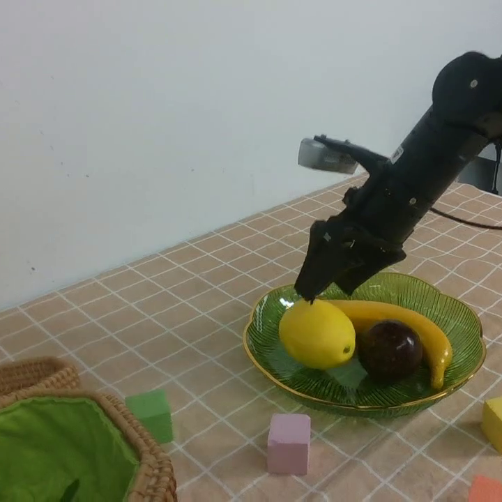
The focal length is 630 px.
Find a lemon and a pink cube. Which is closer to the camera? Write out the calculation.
Lemon: pixel (318, 335), depth: about 60.2 cm
Pink cube: pixel (290, 424), depth: about 52.5 cm
Comparison: 52.5 < 60.2
Closer to the camera: pink cube
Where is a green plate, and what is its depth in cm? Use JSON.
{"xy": [336, 391], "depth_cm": 59.5}
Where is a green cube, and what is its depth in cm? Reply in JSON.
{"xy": [147, 405], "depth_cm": 53.3}
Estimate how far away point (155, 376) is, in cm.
62.9
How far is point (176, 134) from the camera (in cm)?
80.8
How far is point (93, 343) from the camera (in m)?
0.680
